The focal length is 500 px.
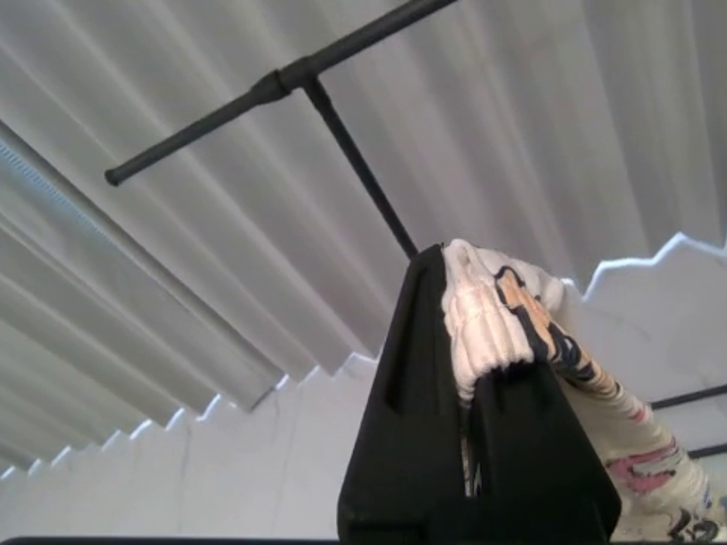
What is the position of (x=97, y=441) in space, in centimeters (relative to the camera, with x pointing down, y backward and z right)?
(77.2, -232.4, -120.4)

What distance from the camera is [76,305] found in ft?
5.672

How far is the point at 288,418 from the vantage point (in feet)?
6.028

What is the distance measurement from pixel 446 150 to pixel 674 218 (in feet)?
2.455

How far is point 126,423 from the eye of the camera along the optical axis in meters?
2.212

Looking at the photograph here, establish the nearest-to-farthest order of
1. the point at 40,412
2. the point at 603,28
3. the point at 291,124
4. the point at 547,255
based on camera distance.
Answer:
the point at 603,28, the point at 291,124, the point at 547,255, the point at 40,412

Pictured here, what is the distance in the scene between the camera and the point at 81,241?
5.120 ft

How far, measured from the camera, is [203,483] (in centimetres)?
183.5

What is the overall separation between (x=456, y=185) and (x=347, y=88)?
40.3cm

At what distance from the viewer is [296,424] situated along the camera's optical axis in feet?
5.910

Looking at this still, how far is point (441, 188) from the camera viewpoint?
1389 millimetres

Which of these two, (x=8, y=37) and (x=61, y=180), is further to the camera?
(x=61, y=180)

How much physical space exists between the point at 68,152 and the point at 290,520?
4.019ft

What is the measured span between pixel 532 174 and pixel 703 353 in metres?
0.654

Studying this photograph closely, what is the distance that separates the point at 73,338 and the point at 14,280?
0.944 ft

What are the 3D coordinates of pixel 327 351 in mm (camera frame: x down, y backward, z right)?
(296, -1830, -126)

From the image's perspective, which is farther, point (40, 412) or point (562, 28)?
point (40, 412)

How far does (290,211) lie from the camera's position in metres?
1.467

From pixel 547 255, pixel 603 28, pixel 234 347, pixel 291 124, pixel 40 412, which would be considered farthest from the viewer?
pixel 40 412

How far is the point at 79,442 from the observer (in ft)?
7.670

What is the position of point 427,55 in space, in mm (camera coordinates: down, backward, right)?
(-510, -1141, 153)

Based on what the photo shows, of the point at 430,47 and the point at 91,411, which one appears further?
the point at 91,411

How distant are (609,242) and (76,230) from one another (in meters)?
1.636
